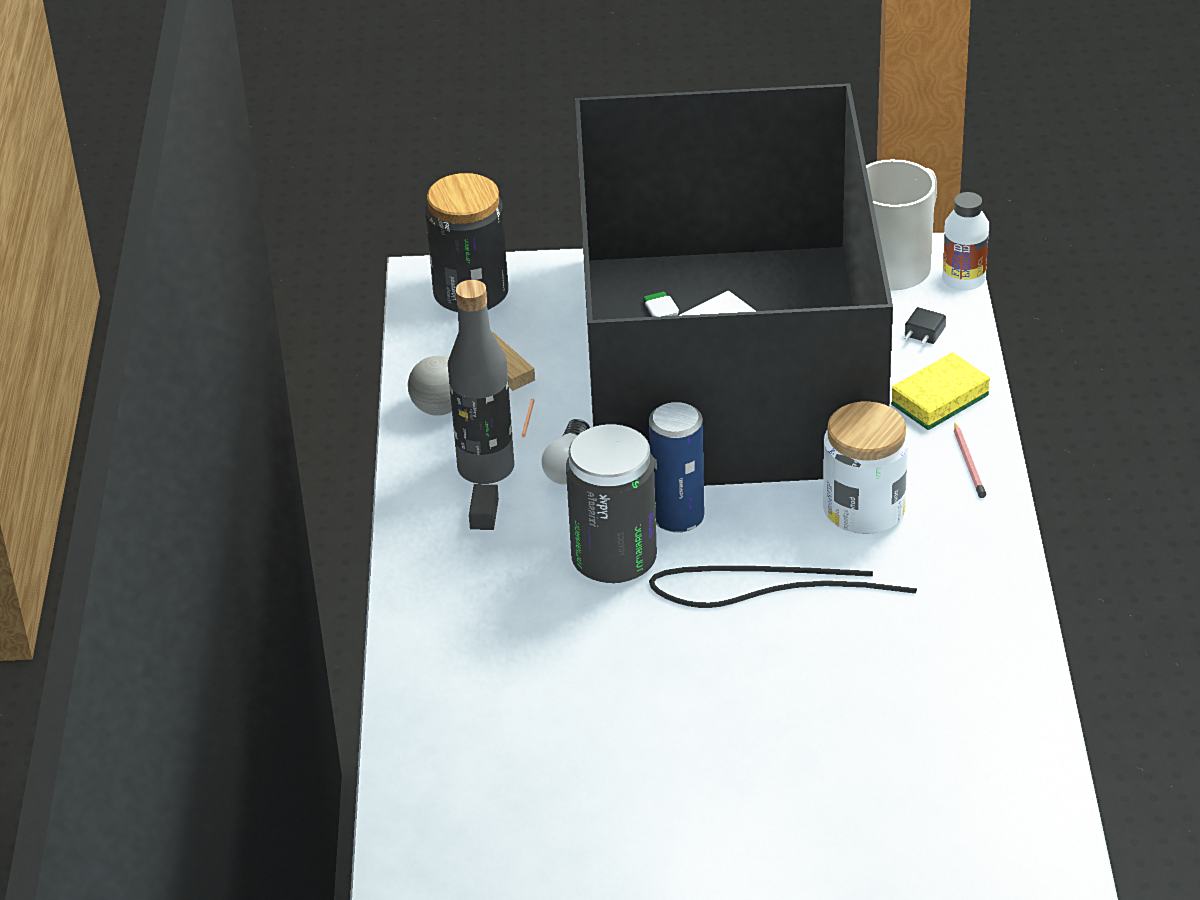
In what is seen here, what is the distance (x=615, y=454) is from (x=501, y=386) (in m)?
0.182

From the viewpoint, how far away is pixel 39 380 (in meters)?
4.110

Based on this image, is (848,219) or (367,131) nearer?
(848,219)

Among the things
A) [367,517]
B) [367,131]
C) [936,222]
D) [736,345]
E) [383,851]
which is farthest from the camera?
[367,131]

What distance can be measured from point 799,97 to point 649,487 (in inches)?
22.14

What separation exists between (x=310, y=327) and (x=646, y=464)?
6.290 ft

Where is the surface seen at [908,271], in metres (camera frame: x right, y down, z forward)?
(0.343, -0.198, 3.117)

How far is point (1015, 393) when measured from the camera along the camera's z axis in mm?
4351

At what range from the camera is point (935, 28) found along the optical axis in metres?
4.338

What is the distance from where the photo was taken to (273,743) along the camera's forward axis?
121.36 inches

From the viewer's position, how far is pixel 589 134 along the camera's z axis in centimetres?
307.9

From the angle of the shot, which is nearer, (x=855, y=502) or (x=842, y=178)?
(x=855, y=502)

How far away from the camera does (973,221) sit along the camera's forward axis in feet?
10.090

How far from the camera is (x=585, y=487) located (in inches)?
106.57

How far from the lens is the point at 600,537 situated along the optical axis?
8.987 ft

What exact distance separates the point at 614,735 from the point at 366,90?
2649 mm

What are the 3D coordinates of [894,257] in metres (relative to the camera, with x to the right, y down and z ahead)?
(0.326, -0.213, 3.101)
